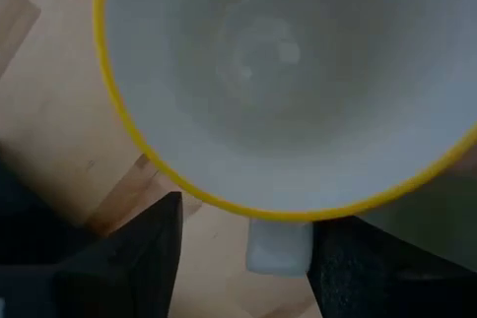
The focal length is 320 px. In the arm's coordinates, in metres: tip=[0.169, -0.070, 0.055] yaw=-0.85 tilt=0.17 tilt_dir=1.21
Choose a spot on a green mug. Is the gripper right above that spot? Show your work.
Green mug: at (446, 228)
Going straight down, the gripper lands at: (241, 207)
Gap right in the picture: about 0.113 m
Gap up in the picture: about -0.035 m
Picture right, in the arm's axes = (cos(yaw), sin(yaw)) = (cos(-0.85), sin(-0.85)) = (0.660, -0.751)
Picture up, in the arm's axes = (-sin(yaw), cos(yaw)) = (0.751, 0.660)
Move = gap right * picture right + gap up * picture up = 0.113 * (0.660, -0.751) + (-0.035) * (0.751, 0.660) = (0.048, -0.108) m
New position = tip + move = (0.169, -0.070) + (0.048, -0.108) = (0.217, -0.178) m
Length of the move = sqrt(0.048^2 + (-0.108)^2) = 0.118 m
Lined up (within 0.02 m)? 0.118 >= 0.02, so no
